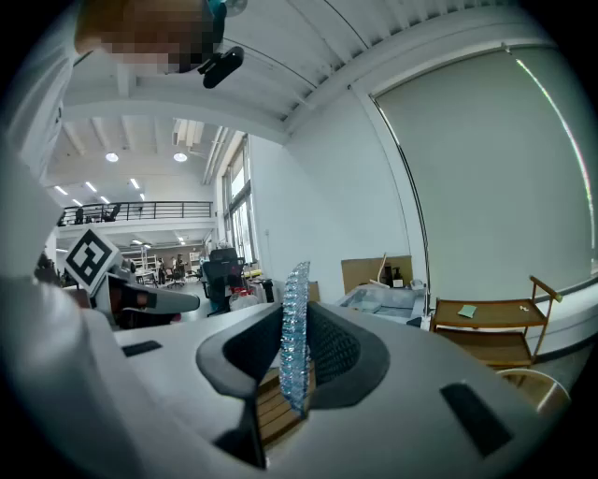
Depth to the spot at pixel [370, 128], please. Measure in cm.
98.8 cm
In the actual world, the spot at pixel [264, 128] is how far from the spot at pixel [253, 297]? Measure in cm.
201.7 cm
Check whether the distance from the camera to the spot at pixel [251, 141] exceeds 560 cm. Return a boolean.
false
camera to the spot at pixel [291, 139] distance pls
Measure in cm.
177.8 cm
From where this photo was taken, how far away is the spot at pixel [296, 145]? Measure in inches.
66.6 in
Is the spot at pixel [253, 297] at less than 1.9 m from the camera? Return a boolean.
true
